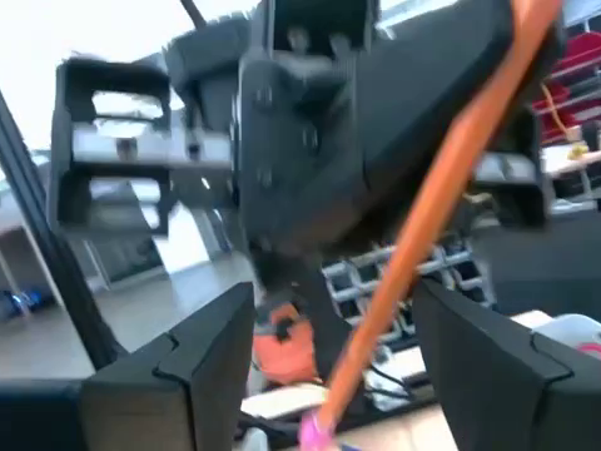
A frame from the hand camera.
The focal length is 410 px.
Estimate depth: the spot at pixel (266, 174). Maybe 12.2 centimetres.
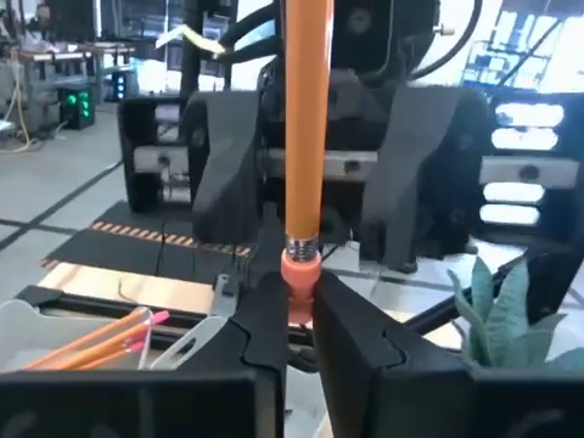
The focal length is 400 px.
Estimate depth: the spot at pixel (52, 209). Maybe 268.2 centimetres.
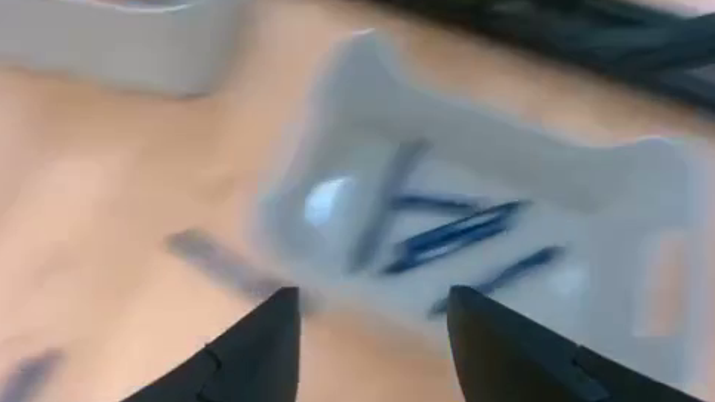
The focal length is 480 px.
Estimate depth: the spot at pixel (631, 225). Maybe 29.5 centimetres.
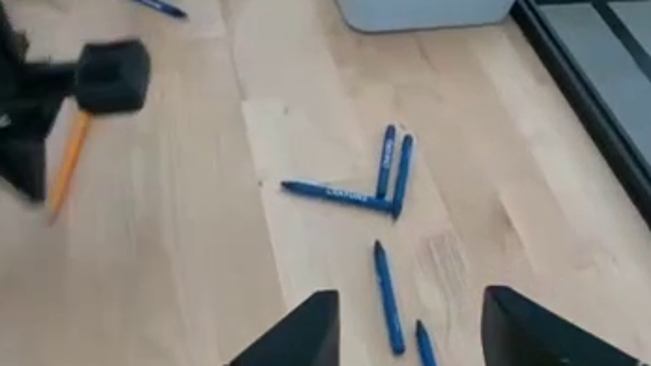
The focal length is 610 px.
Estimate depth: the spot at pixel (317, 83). Maybe 55.2 centimetres.
